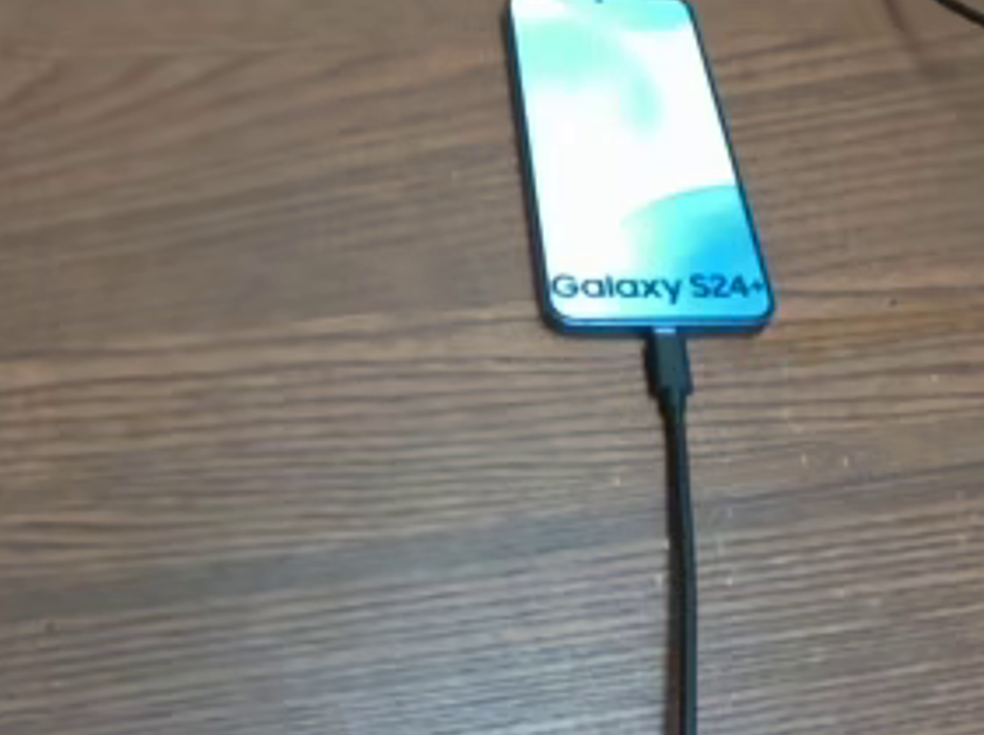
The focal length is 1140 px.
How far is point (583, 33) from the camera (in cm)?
43.7
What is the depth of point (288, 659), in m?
0.28
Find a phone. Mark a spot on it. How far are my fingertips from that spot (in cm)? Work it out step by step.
Where the fingertips would meet: at (498, 618), depth ≈ 9.5 cm
Phone: at (642, 229), depth ≈ 37.9 cm
Ahead = object depth - fingertip depth = 37.9 - 9.5 = 28.4 cm
Right of the fingertips ≈ 4.5 cm
Down from the fingertips ≈ -2.9 cm
Total distance = √(ahead² + right² + down²) = √(28.4² + 4.5² + (-2.9)²) = 28.9 cm
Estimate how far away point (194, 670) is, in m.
0.28
